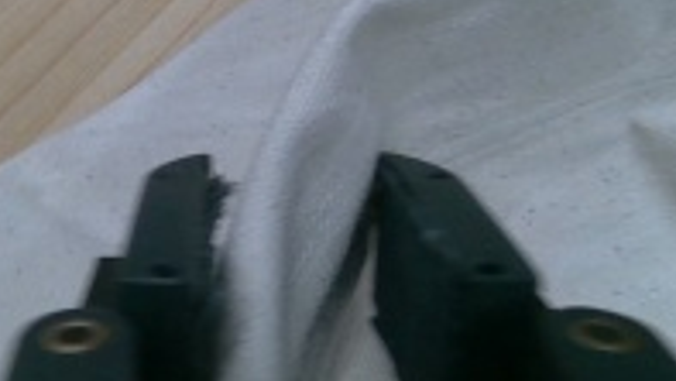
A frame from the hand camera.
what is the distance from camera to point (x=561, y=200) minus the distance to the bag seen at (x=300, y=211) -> approximately 0.057 m
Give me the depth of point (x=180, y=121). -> approximately 0.166 m
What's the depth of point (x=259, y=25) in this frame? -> approximately 0.177 m
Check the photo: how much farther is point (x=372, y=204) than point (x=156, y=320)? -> approximately 0.042 m
